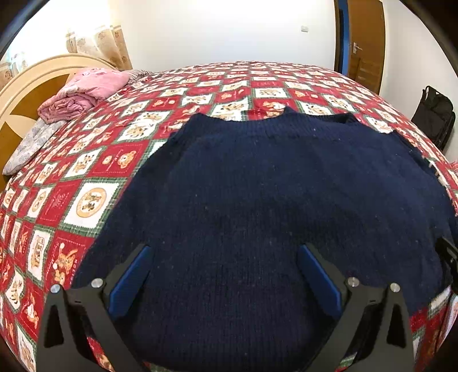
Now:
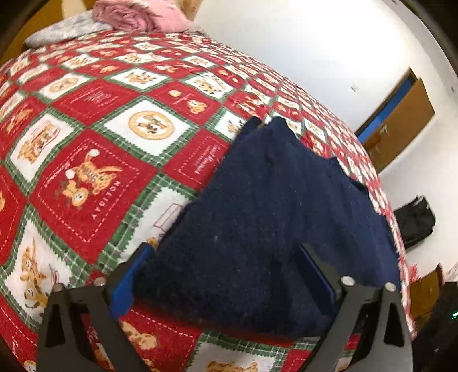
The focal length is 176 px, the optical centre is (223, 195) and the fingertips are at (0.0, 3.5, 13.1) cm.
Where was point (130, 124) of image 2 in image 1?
[78, 211]
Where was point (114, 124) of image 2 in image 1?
[69, 217]
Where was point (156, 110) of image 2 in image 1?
[93, 187]
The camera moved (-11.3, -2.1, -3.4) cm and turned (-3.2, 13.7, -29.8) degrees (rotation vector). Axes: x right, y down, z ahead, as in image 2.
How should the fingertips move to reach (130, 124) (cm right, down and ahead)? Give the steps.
Match in image 1: (78, 211)
Lens distortion: too large to triangulate
Depth by eye ≈ 15.6 cm
Right of the camera ≈ -9.8 cm
Down from the camera ≈ -7.5 cm
From the fingertips = (right, down, depth) − fingertips = (-9.8, -7.5, 15.6) − (0.0, 3.5, 13.1) = (-9.8, -11.0, 2.5) cm
Between the fingers? no
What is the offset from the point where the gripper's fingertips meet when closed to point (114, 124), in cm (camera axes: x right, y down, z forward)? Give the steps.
Match in image 1: (69, 217)
Lens distortion: too large to triangulate
Depth by eye ≈ 14.6 cm
Right of the camera ≈ -11.4 cm
Down from the camera ≈ -7.3 cm
From the fingertips = (right, down, depth) − fingertips = (-11.4, -7.3, 14.6) − (0.0, 3.5, 13.1) = (-11.4, -10.8, 1.5) cm
Between the fingers? no
